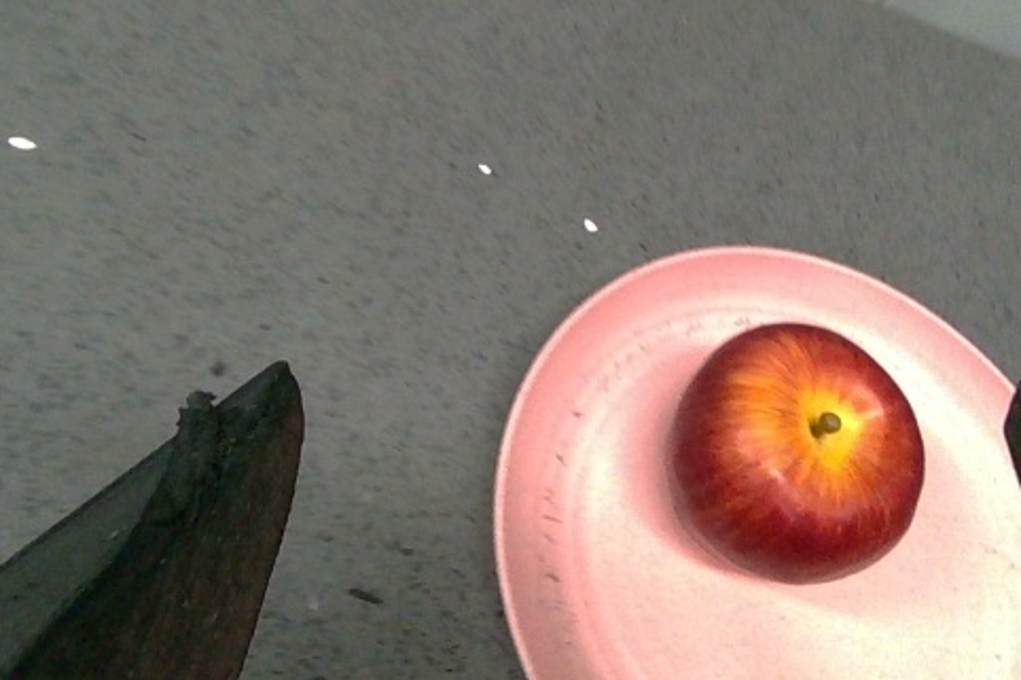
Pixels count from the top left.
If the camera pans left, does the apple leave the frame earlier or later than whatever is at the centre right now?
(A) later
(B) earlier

(B) earlier

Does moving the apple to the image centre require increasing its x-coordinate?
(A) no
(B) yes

(A) no

